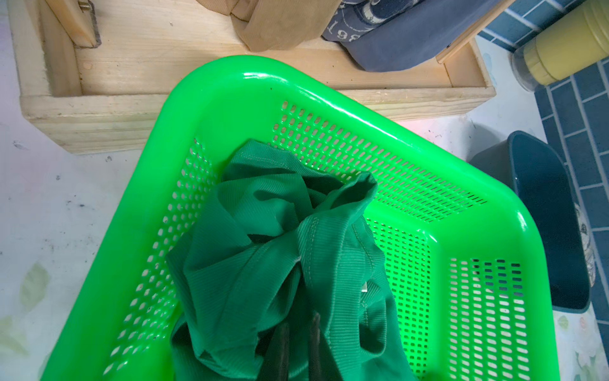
Operator: Estimate the distance between the camera and the spot at <97, 118>.
Robot: 150 millimeters
Operator: Tell me the distance from the viewpoint to the spot at <55, 24>.
Robot: 166 millimeters
Operator: What is the distance between the camera and the spot at <47, 228>?
Robot: 165 millimeters
